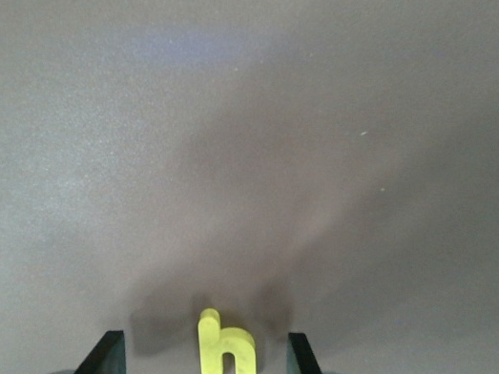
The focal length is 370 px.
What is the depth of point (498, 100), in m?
0.133
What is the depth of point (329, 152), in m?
0.140
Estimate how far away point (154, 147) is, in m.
0.143
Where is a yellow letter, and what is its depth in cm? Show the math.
Position in the image: (217, 341)
Endpoints: (200, 350), (255, 346)
Span in pixels = √((255 - 200)² + (350 - 346)²) = 55 px
Real span ≈ 2.3 cm
Distance = focal length × real span / span in pixels = 370 × 2.3 / 55 = 15.5 cm
